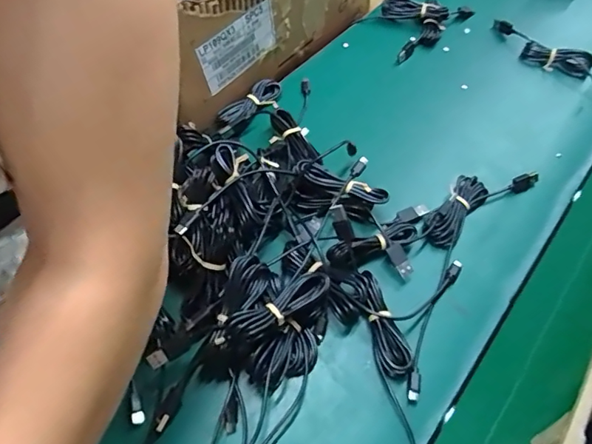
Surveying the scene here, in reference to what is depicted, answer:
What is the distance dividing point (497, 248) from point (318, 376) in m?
0.21

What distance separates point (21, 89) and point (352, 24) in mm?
584

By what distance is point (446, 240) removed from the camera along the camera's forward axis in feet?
1.53

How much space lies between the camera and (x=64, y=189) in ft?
0.62

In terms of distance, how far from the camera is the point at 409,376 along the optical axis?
0.40m

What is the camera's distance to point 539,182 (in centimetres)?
51.2

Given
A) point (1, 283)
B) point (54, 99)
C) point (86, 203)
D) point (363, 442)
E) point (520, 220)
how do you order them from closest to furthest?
point (54, 99), point (86, 203), point (1, 283), point (363, 442), point (520, 220)

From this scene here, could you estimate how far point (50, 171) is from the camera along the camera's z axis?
0.19m

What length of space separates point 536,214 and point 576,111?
0.18 m

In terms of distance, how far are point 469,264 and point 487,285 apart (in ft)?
0.08

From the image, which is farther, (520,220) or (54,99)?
(520,220)

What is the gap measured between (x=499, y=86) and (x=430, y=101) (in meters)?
0.10

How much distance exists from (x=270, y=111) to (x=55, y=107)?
0.38 m

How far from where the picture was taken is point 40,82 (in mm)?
167

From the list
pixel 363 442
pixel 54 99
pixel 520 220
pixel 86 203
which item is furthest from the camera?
pixel 520 220

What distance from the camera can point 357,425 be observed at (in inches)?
15.42

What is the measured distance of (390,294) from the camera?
0.46 m

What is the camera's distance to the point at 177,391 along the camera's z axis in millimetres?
395

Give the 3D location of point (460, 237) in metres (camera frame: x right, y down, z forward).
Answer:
(0.161, 0.015, 0.473)

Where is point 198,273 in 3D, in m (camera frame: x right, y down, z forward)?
(-0.080, 0.042, 0.419)

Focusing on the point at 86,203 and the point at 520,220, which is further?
the point at 520,220

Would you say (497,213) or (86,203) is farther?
(497,213)

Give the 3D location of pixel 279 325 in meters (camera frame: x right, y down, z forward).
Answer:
(-0.013, 0.081, 0.395)
